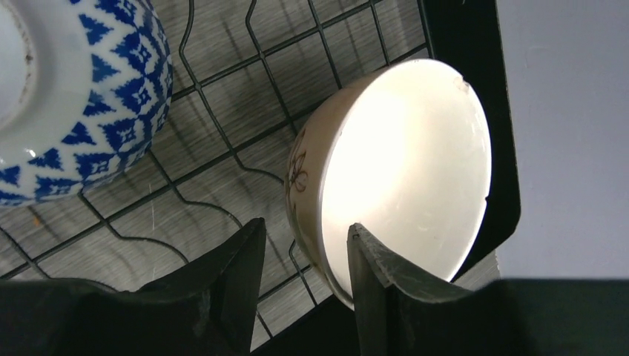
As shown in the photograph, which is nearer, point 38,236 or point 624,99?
point 38,236

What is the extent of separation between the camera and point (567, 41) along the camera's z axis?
21.0 centimetres

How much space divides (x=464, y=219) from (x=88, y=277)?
0.699ft

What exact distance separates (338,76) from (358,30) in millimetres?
31

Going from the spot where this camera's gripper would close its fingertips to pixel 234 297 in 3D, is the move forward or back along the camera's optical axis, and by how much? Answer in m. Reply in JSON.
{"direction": "back", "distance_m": 0.069}

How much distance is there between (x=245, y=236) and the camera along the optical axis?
111 millimetres

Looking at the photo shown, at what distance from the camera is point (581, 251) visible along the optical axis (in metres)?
0.288

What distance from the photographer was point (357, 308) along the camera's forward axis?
9.3cm

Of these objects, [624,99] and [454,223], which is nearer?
[454,223]

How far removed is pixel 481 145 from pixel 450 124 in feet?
0.063

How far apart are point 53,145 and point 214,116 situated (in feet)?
0.300

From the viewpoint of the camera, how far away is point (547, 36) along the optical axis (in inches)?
8.61

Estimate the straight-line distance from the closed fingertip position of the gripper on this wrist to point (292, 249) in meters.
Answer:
0.086

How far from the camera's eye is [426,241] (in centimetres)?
18.4

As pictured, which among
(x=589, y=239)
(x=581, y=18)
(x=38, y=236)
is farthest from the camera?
(x=589, y=239)

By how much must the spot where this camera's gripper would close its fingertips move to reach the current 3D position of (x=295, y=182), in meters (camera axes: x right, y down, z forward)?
(-0.003, -0.018, -0.012)

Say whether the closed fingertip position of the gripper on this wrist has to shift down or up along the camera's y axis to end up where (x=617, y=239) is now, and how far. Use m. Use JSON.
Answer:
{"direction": "down", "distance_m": 0.029}

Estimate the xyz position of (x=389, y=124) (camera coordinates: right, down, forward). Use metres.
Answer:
(0.044, -0.033, 0.181)

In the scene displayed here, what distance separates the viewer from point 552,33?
0.215 m

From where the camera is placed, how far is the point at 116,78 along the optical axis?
0.106 meters

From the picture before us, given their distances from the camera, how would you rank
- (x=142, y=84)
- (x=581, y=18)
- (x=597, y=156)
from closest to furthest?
(x=142, y=84)
(x=581, y=18)
(x=597, y=156)

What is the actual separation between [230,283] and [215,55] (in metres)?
0.138

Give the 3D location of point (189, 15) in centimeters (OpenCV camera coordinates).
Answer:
(-6.2, -8.5, 16.3)

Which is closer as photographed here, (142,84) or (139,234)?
(142,84)

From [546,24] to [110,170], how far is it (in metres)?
0.275

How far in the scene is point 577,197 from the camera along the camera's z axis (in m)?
0.263

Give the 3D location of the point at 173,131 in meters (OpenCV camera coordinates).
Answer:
(-0.075, -0.028, 0.176)
